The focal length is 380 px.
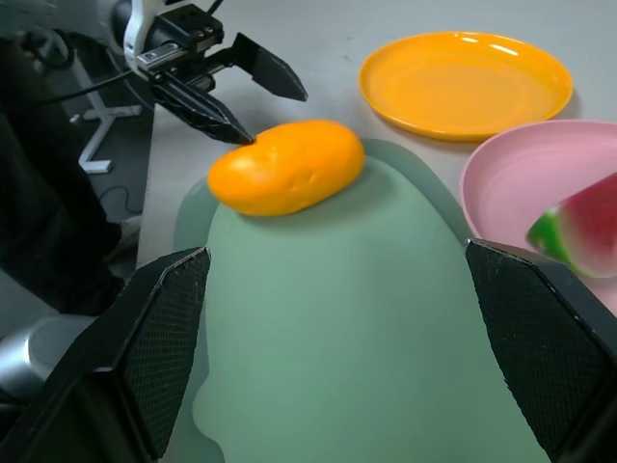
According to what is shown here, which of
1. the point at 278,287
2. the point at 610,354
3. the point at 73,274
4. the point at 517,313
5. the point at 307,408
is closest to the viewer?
the point at 610,354

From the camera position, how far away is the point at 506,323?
0.08 metres

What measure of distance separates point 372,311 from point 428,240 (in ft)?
0.22

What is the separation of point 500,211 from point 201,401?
0.757 feet

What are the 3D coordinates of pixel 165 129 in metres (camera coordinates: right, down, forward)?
(-0.144, -0.104, 0.394)

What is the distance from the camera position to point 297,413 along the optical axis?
0.20 metres

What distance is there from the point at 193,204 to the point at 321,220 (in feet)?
0.35

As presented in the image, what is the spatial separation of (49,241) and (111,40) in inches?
25.89

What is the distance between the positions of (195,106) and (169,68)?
0.04 metres

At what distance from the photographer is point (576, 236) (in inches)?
7.86

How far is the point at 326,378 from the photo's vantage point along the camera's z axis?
210mm

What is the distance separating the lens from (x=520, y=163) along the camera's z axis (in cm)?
29.2

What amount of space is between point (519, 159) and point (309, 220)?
0.559 ft

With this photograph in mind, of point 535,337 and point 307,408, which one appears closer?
point 535,337

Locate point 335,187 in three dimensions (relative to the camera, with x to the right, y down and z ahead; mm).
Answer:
(23, -30, 271)

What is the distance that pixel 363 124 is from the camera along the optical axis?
1.173 feet

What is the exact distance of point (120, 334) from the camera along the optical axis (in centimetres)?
6.1

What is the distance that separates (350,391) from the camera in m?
0.20

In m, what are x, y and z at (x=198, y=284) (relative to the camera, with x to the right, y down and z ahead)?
(-0.025, 0.013, 0.092)

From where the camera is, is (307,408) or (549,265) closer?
(549,265)

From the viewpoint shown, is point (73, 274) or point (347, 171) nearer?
point (347, 171)

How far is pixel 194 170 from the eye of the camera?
0.34m

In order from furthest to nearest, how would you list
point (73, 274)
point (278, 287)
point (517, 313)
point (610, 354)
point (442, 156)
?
1. point (73, 274)
2. point (442, 156)
3. point (278, 287)
4. point (517, 313)
5. point (610, 354)
